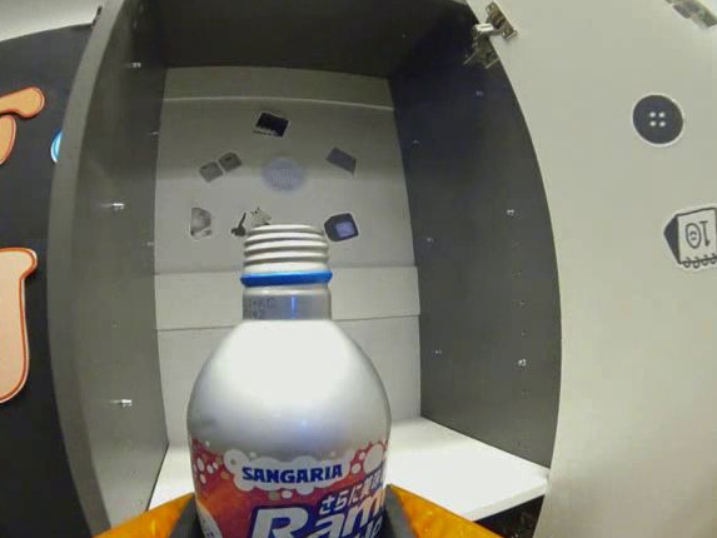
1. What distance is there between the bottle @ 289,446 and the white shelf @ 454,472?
30.1 cm
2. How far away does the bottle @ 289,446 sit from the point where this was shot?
8.6 cm
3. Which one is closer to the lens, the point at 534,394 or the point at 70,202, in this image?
the point at 70,202
